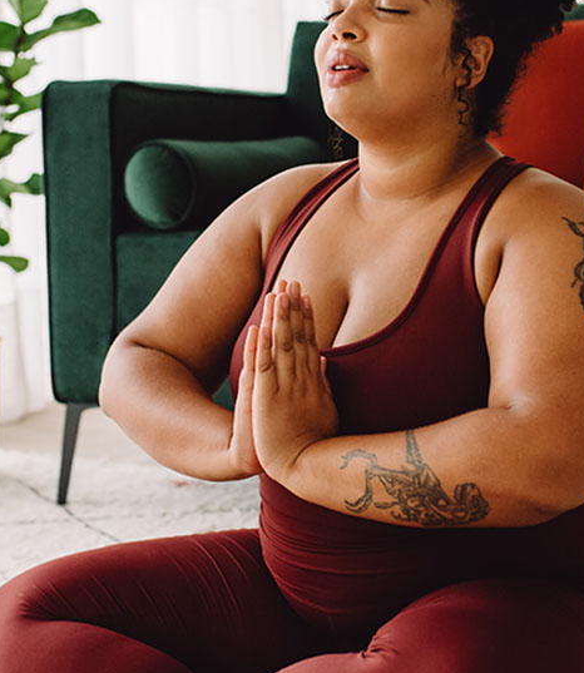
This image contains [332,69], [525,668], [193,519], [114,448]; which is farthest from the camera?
[114,448]

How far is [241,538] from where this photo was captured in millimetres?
1153

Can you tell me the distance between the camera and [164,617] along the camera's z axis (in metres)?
1.06

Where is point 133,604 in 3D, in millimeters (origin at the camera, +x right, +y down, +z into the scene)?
(-150, 254, 1060)

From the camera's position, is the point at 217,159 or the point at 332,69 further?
the point at 217,159

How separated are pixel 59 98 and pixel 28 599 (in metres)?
1.32

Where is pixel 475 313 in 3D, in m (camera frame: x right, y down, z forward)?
(0.15, -0.02, 0.92)

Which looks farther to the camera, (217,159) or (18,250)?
(18,250)

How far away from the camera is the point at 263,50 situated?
359cm

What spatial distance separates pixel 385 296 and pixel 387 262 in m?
0.04

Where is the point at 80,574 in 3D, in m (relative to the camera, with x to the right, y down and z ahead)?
(-0.20, 0.23, 1.08)

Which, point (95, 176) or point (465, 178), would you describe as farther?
point (95, 176)

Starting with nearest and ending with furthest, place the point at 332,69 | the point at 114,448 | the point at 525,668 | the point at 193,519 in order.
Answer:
the point at 525,668 < the point at 332,69 < the point at 193,519 < the point at 114,448

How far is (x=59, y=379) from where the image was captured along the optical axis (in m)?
2.15

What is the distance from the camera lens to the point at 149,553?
1122mm

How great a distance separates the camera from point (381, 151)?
1022mm

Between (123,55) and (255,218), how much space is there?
220cm

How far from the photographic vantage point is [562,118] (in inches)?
94.2

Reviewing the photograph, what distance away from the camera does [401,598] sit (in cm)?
95

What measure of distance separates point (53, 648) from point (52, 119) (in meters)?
1.37

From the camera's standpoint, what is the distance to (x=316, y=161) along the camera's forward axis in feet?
7.73

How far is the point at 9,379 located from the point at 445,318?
7.40 feet

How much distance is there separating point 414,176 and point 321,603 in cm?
40
